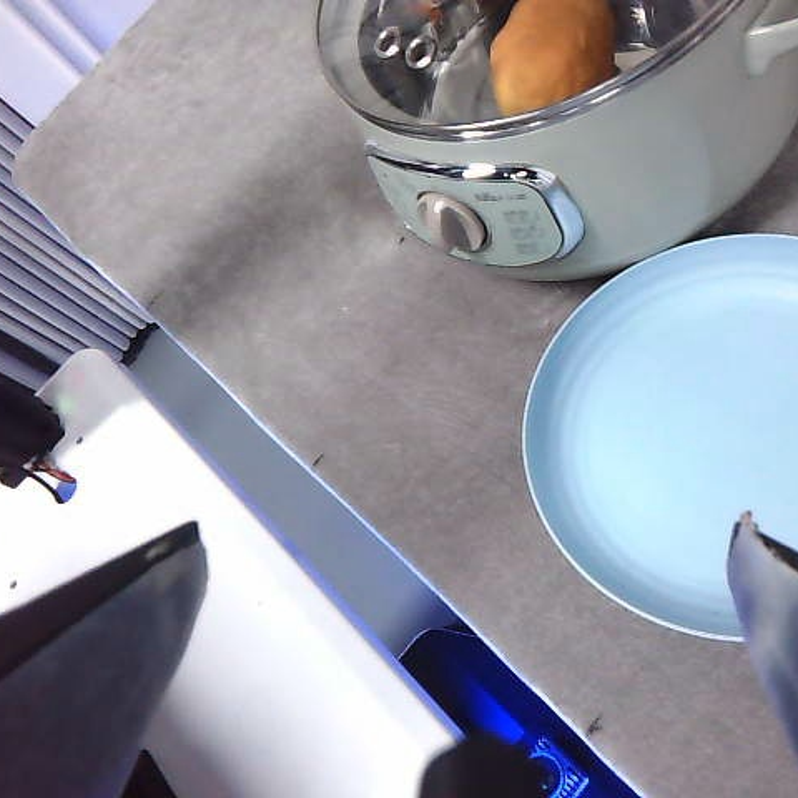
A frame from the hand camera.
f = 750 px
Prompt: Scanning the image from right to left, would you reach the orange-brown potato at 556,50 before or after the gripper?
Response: before

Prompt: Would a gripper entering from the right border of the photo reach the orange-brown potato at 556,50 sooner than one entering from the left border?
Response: yes

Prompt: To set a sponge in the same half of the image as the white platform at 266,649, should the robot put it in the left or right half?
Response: left

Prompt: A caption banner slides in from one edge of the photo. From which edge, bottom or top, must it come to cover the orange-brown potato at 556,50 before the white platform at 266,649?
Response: top

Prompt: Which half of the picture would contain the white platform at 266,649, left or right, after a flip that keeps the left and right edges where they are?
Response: left

